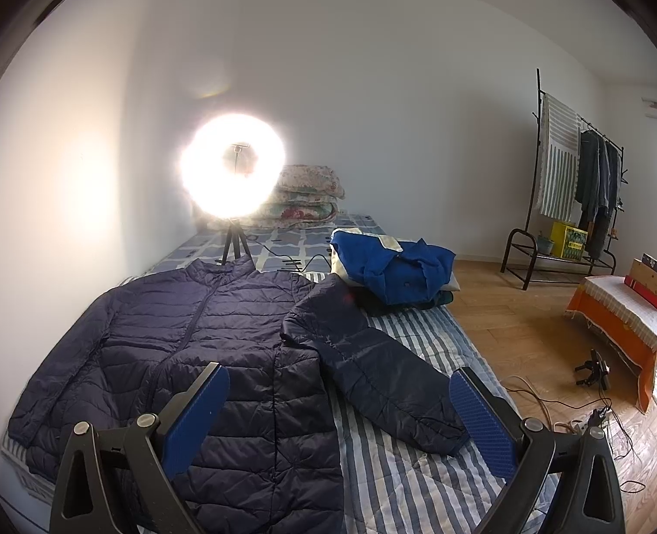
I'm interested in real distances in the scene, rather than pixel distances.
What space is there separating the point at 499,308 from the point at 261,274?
1.29 metres

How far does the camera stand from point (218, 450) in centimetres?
25.9

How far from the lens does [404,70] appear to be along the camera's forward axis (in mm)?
1442

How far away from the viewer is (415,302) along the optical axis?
23.56 inches

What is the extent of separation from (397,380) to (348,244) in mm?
386

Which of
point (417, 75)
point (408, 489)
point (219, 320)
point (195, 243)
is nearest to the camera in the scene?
point (408, 489)

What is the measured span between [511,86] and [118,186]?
2579 millimetres

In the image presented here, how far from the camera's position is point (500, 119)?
1.54 m

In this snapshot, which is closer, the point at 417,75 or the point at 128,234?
the point at 128,234

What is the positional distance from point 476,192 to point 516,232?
46.6 cm

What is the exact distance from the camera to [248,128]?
0.74 meters

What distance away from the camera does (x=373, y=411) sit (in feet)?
1.01

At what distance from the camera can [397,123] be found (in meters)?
1.60

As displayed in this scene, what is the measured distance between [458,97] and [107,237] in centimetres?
217.4

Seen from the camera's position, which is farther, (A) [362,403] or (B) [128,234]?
(B) [128,234]

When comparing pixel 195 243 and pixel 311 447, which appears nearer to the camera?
pixel 311 447

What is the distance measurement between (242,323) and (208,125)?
1.977 feet

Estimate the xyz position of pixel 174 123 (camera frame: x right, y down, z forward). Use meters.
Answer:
(-0.675, -0.645, 0.923)

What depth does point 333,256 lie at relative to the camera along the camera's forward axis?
0.68m

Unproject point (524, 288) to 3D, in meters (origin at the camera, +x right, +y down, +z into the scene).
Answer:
(1.405, 0.134, 1.553)

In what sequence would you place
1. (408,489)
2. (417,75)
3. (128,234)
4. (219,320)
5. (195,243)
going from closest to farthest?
(408,489)
(219,320)
(128,234)
(195,243)
(417,75)

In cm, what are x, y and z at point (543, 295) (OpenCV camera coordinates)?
(154.4, 17.7, 147.4)

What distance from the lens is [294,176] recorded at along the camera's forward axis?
1.26m
